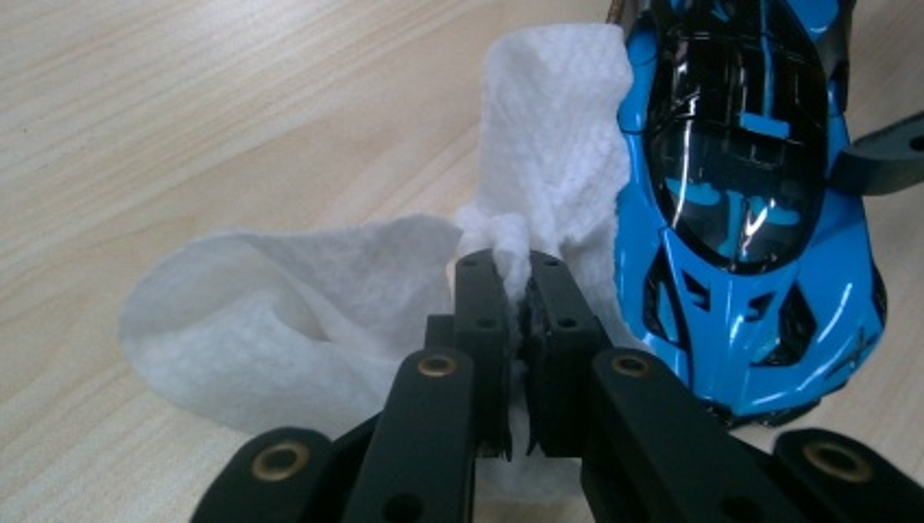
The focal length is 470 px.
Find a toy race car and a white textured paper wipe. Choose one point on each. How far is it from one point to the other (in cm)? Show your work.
Toy race car: at (752, 288), depth ~ 10.3 cm
White textured paper wipe: at (271, 330), depth ~ 9.1 cm
Difference in the image plane ~ 10.1 cm
Depth difference = 10.3 - 9.1 = 1.2 cm
Straight-line distance = sqrt(difference in the image plane**2 + depth difference**2) = sqrt(10.1**2 + 1.2**2) = 10.2 cm
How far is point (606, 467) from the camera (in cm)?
6.5
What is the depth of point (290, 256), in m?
0.096
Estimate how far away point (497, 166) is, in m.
0.101
